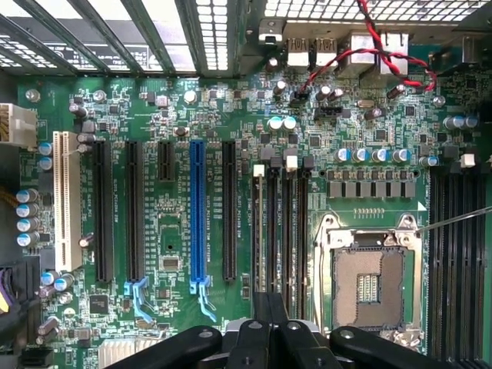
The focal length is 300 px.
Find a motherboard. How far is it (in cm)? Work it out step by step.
Position in the image: (180, 197)
Edges: (19, 223), (429, 213)
Size in pixels = √((429 - 19)² + (223 - 213)²) = 410 px
Physical size ≈ 27.4 cm
Depth = focal length · physical size / size in pixels = 300 · 27.4 / 410 = 20.0 cm
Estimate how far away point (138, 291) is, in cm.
19.0
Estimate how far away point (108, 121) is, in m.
0.199
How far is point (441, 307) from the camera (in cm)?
21.4
